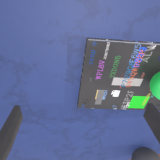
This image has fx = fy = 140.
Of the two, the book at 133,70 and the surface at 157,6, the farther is the book at 133,70.
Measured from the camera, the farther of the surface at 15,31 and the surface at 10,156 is the surface at 10,156.
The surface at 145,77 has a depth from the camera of 21.0 centimeters.
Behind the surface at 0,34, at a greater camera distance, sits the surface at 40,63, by 2.9 centimeters.
